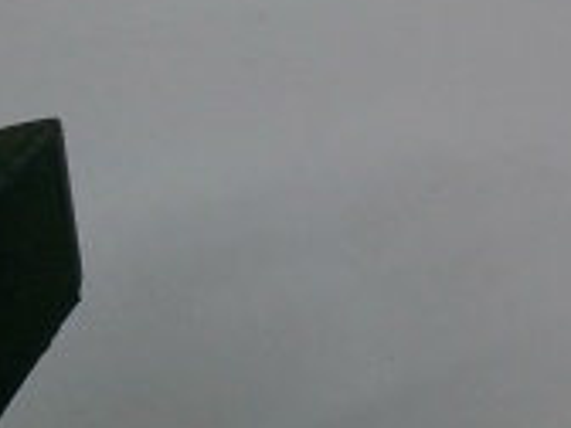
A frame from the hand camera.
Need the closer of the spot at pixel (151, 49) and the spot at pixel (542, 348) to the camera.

The spot at pixel (542, 348).

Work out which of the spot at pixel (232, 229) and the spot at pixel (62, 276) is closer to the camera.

The spot at pixel (62, 276).

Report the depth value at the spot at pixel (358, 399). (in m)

0.177 m.

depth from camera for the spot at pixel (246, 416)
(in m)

0.172 m.

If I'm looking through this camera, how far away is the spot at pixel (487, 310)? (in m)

0.193 m.

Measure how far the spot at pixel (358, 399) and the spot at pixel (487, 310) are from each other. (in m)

0.043 m.

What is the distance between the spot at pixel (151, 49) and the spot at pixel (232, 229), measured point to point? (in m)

0.065 m.

